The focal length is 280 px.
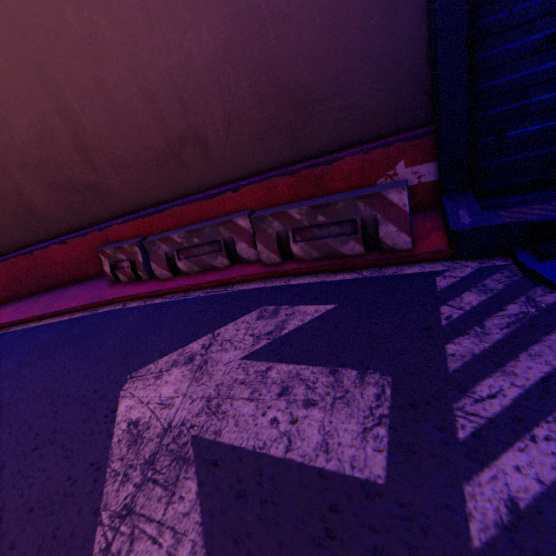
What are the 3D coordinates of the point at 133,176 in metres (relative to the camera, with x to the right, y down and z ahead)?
(-3.59, -2.51, 6.90)

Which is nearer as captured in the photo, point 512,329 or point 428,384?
point 428,384

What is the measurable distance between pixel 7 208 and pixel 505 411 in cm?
1138

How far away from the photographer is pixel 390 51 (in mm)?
4430

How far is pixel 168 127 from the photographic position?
19.9ft

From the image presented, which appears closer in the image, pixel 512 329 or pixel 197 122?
pixel 512 329

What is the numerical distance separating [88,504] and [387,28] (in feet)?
22.7

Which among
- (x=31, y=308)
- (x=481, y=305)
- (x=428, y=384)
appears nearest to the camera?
(x=428, y=384)

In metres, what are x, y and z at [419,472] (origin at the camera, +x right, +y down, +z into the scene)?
(0.93, 1.28, 1.83)

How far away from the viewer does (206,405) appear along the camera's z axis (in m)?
2.87

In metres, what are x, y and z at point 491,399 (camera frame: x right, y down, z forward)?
(1.59, 0.90, 2.07)

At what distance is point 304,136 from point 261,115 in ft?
3.12

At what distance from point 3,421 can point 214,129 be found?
19.6 feet

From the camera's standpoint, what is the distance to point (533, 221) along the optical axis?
310cm

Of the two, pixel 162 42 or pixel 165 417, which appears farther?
pixel 162 42

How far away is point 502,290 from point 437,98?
113 inches

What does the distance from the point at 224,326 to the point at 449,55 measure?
188 inches

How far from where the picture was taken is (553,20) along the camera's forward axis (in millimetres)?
3350

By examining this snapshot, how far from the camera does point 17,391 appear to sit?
14.0ft

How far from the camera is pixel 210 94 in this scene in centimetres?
554

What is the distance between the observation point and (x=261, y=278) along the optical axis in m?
4.91

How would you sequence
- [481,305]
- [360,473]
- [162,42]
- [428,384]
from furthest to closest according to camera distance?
[162,42]
[481,305]
[428,384]
[360,473]

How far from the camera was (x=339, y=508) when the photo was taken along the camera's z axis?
5.88 ft
